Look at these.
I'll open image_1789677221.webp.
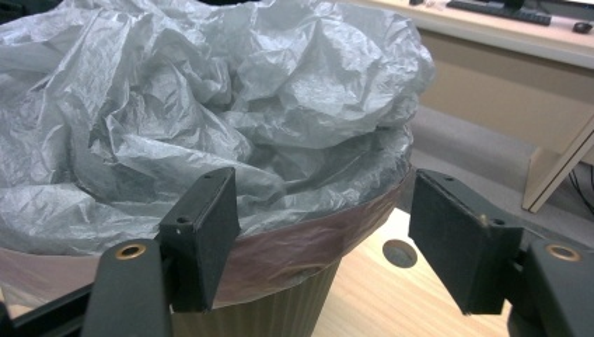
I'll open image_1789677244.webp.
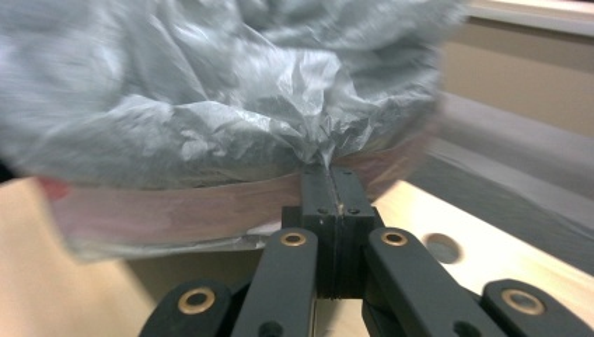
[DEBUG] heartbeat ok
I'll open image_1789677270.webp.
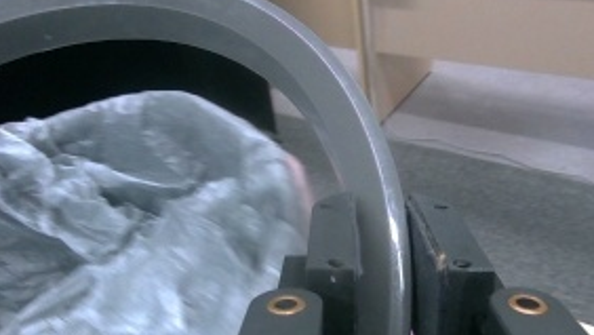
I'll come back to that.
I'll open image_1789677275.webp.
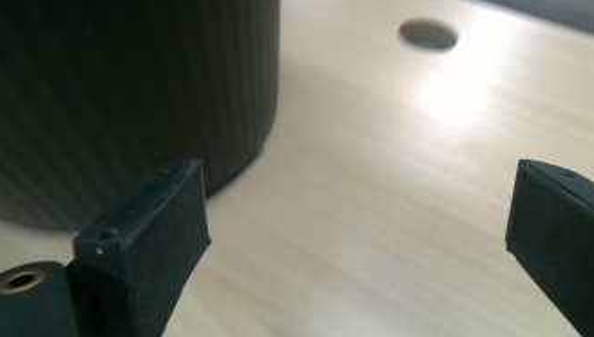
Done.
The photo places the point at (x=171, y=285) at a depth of 0.081 m.
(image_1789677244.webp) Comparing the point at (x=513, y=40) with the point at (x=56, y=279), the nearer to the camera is the point at (x=56, y=279).
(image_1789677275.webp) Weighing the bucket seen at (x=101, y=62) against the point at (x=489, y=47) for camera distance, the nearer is the bucket seen at (x=101, y=62).
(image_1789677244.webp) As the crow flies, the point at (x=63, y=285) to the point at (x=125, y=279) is 0.068 m.
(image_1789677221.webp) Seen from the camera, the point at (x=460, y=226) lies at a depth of 0.078 m.
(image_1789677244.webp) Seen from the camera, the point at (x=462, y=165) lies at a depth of 1.578 m.
